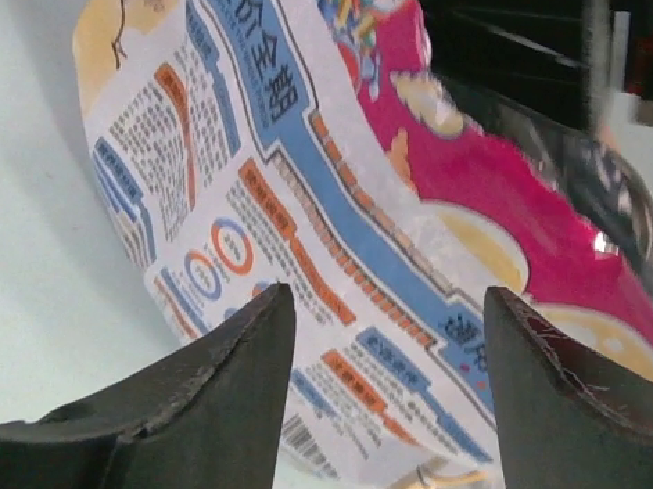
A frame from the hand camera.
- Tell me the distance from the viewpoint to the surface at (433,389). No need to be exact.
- Its depth is about 22 centimeters.
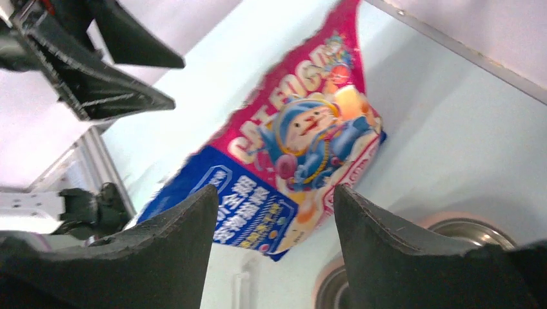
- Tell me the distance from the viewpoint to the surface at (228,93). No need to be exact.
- Its depth is about 66 centimeters.
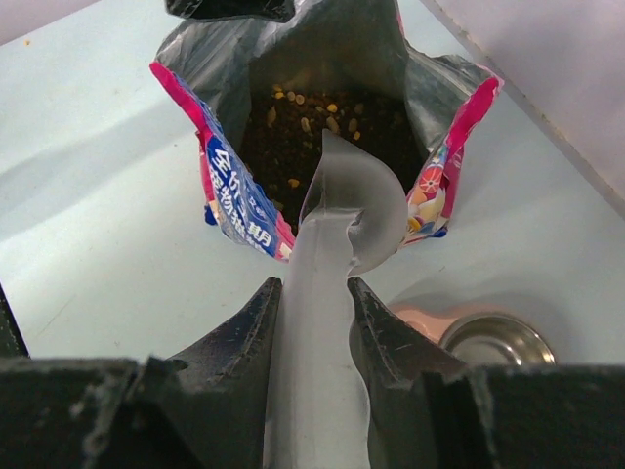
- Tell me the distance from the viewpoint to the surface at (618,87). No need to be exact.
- Its depth is about 48 centimeters.
